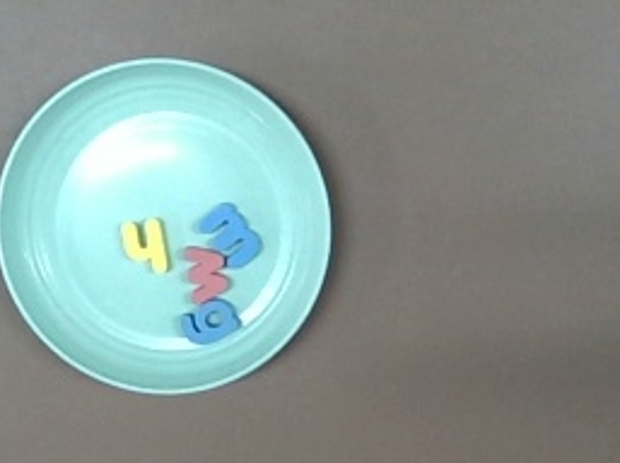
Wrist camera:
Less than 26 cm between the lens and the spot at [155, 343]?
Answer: No
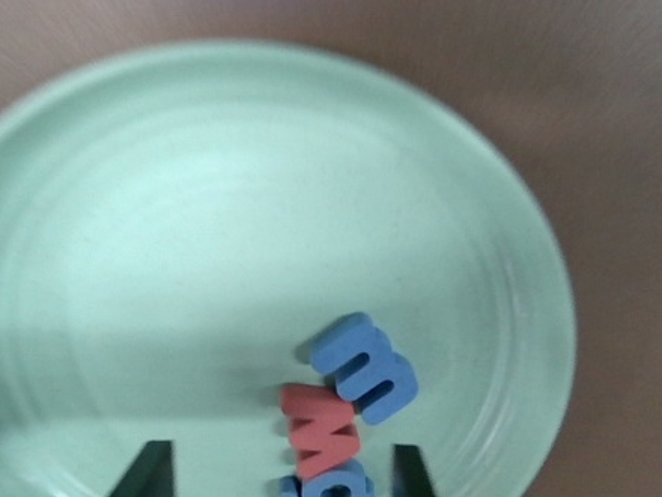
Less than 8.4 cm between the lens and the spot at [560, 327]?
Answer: No
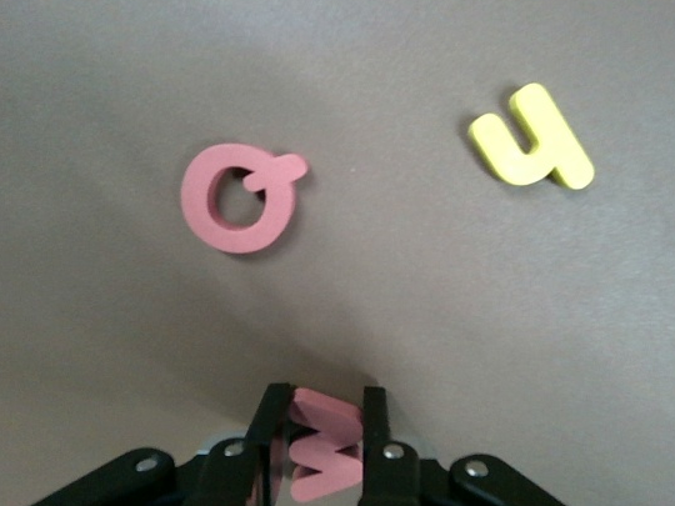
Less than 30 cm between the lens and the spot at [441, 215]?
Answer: Yes
